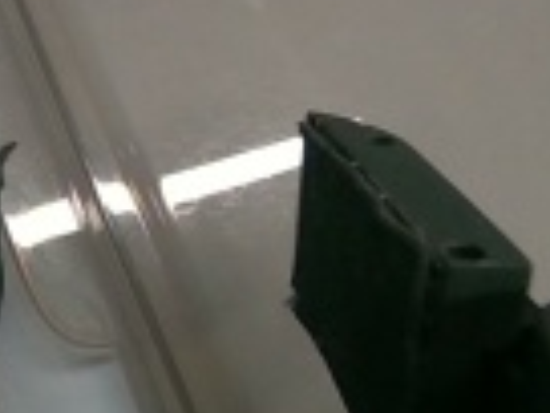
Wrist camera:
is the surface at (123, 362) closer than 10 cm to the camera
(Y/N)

N.

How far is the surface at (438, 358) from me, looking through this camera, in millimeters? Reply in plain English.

The depth of the surface at (438, 358) is 77 mm.

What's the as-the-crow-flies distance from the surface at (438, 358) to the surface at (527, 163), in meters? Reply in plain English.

The vector from the surface at (438, 358) to the surface at (527, 163) has a length of 0.090 m.

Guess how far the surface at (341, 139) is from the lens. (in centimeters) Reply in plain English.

The depth of the surface at (341, 139) is 9.0 cm.

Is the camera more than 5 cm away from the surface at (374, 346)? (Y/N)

Y.

